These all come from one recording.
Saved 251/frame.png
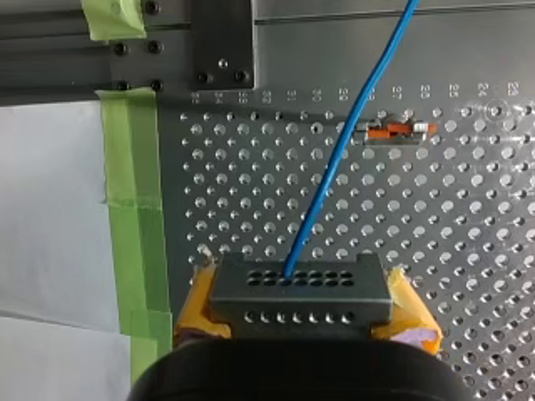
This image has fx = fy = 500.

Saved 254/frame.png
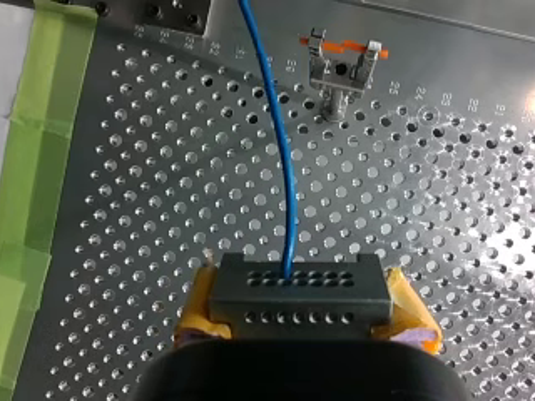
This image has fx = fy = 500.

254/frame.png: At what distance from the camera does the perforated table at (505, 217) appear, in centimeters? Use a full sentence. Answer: Measured from the camera, the perforated table at (505, 217) is 37.2 cm away.
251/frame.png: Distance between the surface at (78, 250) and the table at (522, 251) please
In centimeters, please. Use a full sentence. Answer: As the crow flies, the surface at (78, 250) to the table at (522, 251) is 37.4 cm.
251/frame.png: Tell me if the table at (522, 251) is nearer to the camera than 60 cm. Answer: Yes.
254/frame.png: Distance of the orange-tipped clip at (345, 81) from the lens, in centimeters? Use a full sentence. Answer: The distance from the camera to the orange-tipped clip at (345, 81) is 26.1 cm.
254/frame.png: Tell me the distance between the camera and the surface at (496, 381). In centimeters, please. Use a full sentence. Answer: The surface at (496, 381) appears at a camera distance of 37.5 cm.
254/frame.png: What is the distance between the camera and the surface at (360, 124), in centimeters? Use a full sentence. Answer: The surface at (360, 124) lies at roughly 38.2 cm from the camera.
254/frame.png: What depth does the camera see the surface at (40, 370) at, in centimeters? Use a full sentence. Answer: From where the picture was taken, the surface at (40, 370) is about 41.0 cm away.
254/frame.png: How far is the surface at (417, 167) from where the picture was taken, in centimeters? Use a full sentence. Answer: The z-distance from the camera to the surface at (417, 167) is 37.8 cm.
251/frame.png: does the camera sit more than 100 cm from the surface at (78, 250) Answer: No.
